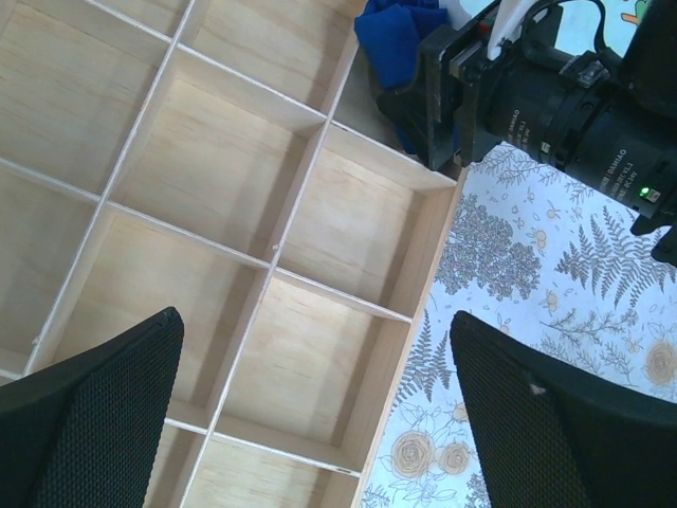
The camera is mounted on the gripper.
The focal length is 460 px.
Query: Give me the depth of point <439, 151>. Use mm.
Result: About 312 mm.
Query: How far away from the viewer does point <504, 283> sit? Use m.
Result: About 0.410 m.
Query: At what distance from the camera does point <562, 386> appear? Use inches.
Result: About 3.4 in.
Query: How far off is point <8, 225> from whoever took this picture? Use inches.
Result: About 11.2 in.
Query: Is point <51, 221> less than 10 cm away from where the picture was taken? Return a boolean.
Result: False
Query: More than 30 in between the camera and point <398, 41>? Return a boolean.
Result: False
